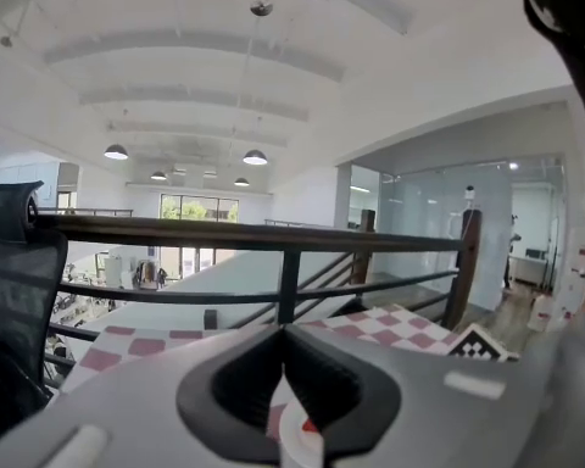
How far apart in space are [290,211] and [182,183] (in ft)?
11.318

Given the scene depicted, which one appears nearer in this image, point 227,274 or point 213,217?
point 227,274

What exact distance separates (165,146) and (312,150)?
4.203 metres

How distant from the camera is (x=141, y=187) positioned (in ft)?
14.428

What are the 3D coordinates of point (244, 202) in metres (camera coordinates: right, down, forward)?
(-1.442, -0.944, 5.377)

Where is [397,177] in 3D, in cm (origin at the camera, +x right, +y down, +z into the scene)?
(259.2, -137.9, 414.2)

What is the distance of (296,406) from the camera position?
248 mm

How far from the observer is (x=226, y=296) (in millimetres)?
526

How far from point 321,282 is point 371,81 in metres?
2.936

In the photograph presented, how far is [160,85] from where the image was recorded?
2.546 metres

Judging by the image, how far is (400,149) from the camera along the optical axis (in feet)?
9.686

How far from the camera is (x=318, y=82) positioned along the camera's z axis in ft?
9.295

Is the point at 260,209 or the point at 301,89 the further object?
the point at 260,209

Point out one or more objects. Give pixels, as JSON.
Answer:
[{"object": "plate", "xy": [302, 456]}]

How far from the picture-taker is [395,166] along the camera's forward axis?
3705 millimetres

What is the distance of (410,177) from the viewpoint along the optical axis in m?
3.842

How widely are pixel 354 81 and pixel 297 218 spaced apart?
3289 millimetres
